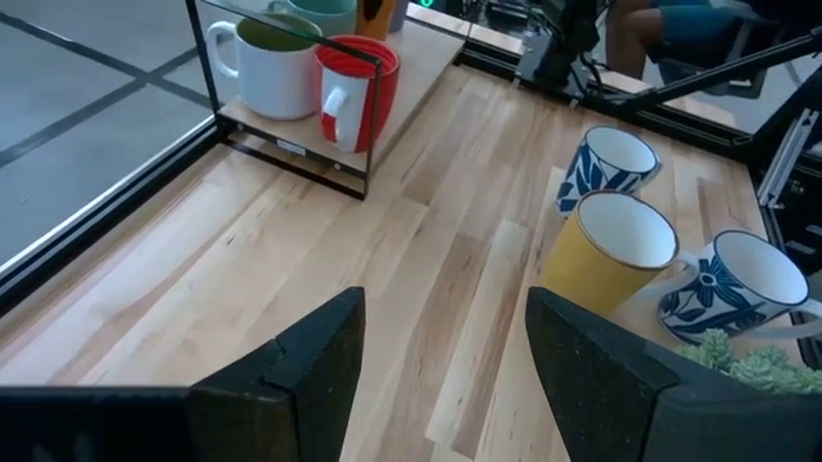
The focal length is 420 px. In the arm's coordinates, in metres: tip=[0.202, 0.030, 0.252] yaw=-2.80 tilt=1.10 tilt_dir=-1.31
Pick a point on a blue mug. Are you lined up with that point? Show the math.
Blue mug: pixel (614, 164)
Going straight down, the gripper lands: below the image
Error right in the image ≈ 0.249 m
Error up in the image ≈ 0.320 m
Image right, in the arm's axes = (cos(yaw), sin(yaw)) = (cos(-2.80), sin(-2.80)) = (-0.942, -0.335)
Image up, in the arm's axes = (-sin(yaw), cos(yaw)) = (0.335, -0.942)
Move = error right × image right + error up × image up = 0.249 × (-0.942, -0.335) + 0.320 × (0.335, -0.942) = (-0.127, -0.385) m
New position = tip + move = (0.202, 0.030) + (-0.127, -0.385) = (0.075, -0.355) m
Length of the move = √((-0.127)² + (-0.385)²) = 0.405 m
Lined up (within 0.02 m)? 0.405 ≥ 0.02, so no
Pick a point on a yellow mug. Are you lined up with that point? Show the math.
Yellow mug: pixel (609, 268)
Going straight down, the gripper lands: below the image
Error right in the image ≈ 0.183 m
Error up in the image ≈ 0.158 m
Image right, in the arm's axes = (cos(yaw), sin(yaw)) = (cos(-2.80), sin(-2.80)) = (-0.942, -0.335)
Image up, in the arm's axes = (-sin(yaw), cos(yaw)) = (0.335, -0.942)
Move = error right × image right + error up × image up = 0.183 × (-0.942, -0.335) + 0.158 × (0.335, -0.942) = (-0.119, -0.210) m
New position = tip + move = (0.202, 0.030) + (-0.119, -0.210) = (0.083, -0.180) m
Length of the move = √((-0.119)² + (-0.210)²) = 0.241 m
Lined up (within 0.02 m)? 0.241 ≥ 0.02, so no
